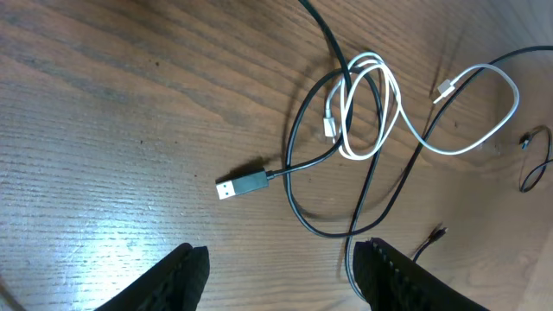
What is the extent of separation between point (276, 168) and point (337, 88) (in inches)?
3.52

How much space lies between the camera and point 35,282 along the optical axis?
0.566ft

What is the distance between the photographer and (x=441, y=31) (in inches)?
12.01

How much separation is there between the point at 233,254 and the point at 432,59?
292 mm

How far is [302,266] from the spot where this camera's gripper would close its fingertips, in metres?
0.212

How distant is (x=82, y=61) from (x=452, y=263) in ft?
1.854

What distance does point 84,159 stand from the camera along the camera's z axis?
0.169 meters

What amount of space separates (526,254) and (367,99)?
28.14 inches

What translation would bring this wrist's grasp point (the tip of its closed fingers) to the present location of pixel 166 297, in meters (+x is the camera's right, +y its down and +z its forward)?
(-0.026, 0.001, -0.028)

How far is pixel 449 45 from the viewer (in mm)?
319

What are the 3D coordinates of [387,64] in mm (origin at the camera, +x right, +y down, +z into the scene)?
(108, -91, 277)

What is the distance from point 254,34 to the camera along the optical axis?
20.2cm

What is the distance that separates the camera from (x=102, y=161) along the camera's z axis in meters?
0.174

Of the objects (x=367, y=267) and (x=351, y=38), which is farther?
(x=351, y=38)

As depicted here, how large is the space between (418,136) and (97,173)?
1.020ft

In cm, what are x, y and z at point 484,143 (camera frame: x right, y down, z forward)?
(31.2, -1.8, 42.1)

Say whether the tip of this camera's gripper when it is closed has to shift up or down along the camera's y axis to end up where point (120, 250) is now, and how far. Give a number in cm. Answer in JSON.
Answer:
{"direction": "down", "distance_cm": 3.2}

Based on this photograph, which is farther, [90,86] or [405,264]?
[90,86]

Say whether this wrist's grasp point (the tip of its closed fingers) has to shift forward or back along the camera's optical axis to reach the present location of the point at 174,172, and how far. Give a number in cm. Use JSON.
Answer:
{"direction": "forward", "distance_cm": 10.3}

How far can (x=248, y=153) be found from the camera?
0.734ft

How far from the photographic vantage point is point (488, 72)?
376 millimetres

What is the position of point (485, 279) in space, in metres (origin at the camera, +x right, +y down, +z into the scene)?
(0.428, 0.256, 0.575)

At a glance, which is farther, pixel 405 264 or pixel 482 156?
pixel 482 156

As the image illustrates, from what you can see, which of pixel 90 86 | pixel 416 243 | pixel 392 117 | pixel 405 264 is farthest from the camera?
pixel 416 243

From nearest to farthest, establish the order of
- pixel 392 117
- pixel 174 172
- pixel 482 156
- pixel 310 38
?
pixel 174 172 < pixel 310 38 < pixel 392 117 < pixel 482 156

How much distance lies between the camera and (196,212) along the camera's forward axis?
214mm

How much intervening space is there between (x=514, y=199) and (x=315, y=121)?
534 millimetres
